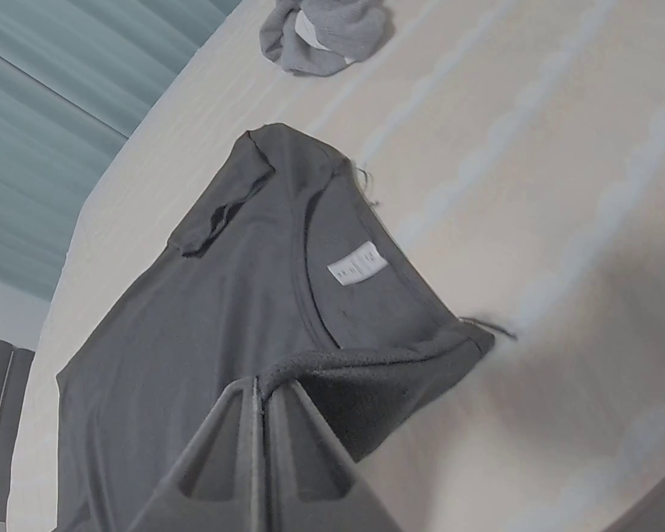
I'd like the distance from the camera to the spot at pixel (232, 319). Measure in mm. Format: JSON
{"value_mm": 240}
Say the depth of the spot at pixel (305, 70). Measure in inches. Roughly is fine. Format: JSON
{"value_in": 12}
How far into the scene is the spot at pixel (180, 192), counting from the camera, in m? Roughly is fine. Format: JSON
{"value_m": 0.41}
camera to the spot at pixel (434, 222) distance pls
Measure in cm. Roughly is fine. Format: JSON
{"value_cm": 18}
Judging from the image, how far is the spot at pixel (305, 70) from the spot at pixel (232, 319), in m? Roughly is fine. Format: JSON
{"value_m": 0.27}
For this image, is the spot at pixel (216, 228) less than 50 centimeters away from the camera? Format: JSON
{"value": true}
